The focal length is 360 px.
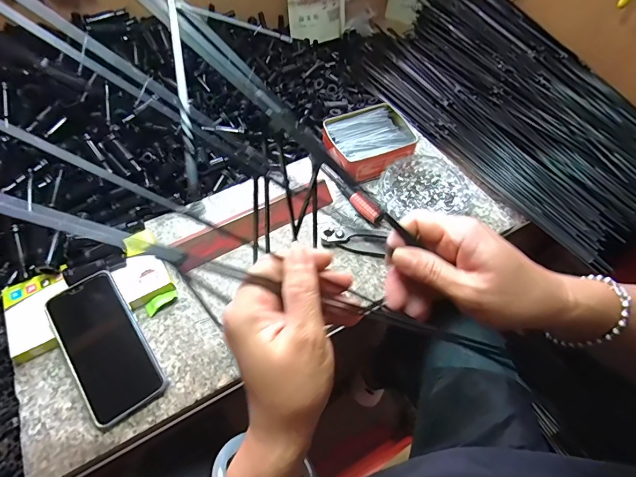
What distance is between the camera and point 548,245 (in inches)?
20.69

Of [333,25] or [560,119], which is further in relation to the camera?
[333,25]

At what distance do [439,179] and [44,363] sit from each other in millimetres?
559

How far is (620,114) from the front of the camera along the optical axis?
607 millimetres

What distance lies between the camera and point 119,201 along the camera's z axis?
1.671 feet

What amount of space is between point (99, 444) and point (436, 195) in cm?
50.6

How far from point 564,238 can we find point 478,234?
36.0 centimetres

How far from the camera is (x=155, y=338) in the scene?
42.0 centimetres

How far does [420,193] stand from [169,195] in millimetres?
366

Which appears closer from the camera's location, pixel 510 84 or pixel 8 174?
pixel 8 174

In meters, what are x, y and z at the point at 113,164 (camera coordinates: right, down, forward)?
(-0.283, -0.103, 0.495)

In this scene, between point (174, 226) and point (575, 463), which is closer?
point (575, 463)

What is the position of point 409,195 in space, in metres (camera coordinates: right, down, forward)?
(0.134, -0.063, 0.531)

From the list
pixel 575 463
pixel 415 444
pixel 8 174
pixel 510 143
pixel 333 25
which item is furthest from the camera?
pixel 333 25

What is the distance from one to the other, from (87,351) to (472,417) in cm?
48.9

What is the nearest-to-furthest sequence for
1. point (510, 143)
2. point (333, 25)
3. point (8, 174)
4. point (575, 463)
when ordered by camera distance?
point (575, 463)
point (8, 174)
point (510, 143)
point (333, 25)

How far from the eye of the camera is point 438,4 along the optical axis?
74.0 centimetres

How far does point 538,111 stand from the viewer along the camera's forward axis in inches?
24.29

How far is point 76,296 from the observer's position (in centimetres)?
41.2

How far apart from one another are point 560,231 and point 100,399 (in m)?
0.614

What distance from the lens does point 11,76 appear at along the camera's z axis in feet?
1.613

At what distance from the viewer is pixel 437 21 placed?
0.733m

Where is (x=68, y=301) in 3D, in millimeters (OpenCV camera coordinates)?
(-286, 72, 409)
